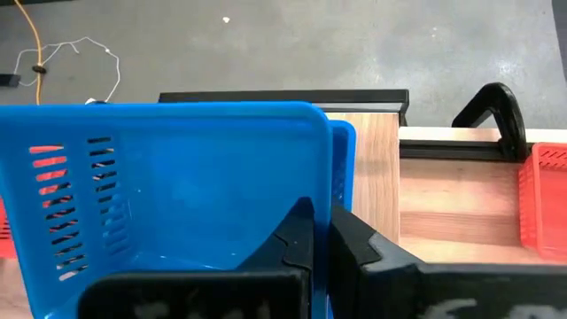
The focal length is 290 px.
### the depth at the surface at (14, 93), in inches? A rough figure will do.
The surface at (14, 93) sits about 63 in away.

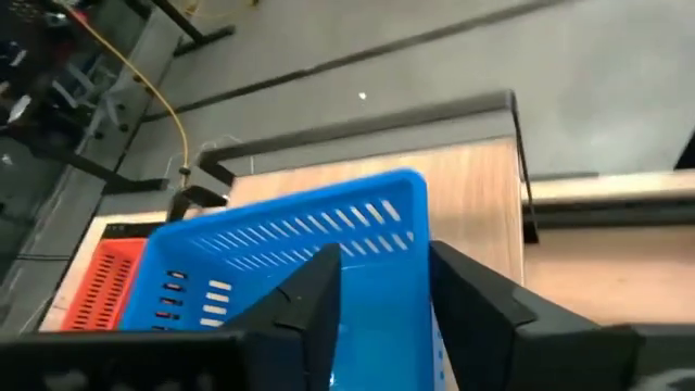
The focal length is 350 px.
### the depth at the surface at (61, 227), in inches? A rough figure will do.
The surface at (61, 227) sits about 101 in away.

